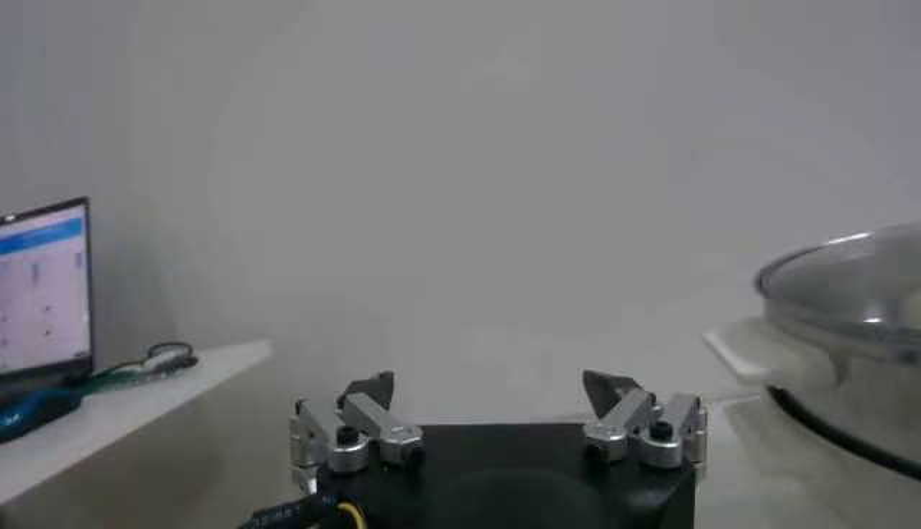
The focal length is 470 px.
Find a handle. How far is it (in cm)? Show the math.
Location: (769, 358)
Endpoints: (716, 329), (822, 387)
Apparent size = sqrt((822 - 716)**2 + (387 - 329)**2) = 121 px
True size ~ 7.2 cm
Depth = focal length * true size / apparent size = 470 * 7.2 / 121 = 28.0 cm
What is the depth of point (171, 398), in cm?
45.3
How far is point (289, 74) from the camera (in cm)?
66.0
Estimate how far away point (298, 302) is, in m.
0.70
